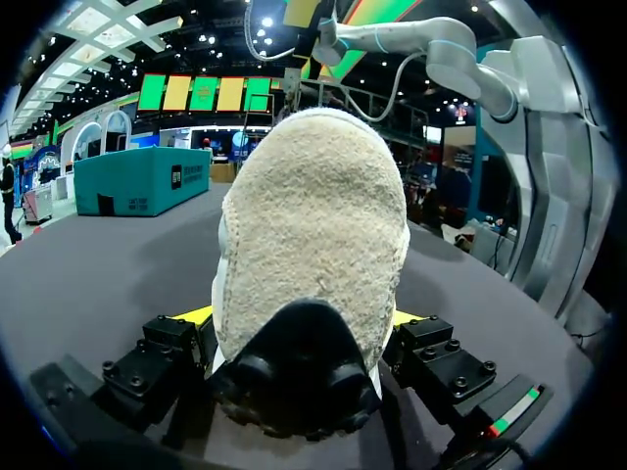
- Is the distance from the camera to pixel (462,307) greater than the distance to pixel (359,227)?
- yes
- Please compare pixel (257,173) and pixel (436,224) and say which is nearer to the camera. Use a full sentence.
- Pixel (257,173) and pixel (436,224) differ in depth, and the closer of them is pixel (257,173).
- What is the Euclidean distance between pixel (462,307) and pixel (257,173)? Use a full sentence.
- Pixel (257,173) lies at a distance from pixel (462,307) of about 22.7 centimeters.
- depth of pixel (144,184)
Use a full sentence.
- The camera depth at pixel (144,184) is 30.7 centimeters.
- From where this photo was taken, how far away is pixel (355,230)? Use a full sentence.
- Pixel (355,230) sits 6.0 centimeters from the camera.
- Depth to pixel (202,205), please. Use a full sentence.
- Pixel (202,205) lies at roughly 45.5 centimeters from the camera.
